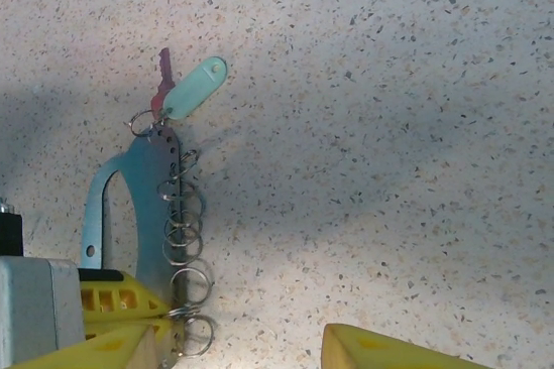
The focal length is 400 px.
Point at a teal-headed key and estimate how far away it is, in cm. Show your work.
Location: (193, 88)
Opposite edges: (164, 116), (224, 61)
Span in pixels = sqrt((224 - 164)**2 + (116 - 61)**2) = 81 px
Real span ~ 5.2 cm
Distance = focal length * real span / span in pixels = 400 * 5.2 / 81 = 25.7 cm
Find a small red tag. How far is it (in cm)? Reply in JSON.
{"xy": [162, 65], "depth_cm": 26.8}
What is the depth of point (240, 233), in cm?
22.1
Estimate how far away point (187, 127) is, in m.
0.249
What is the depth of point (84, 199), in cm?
27.8
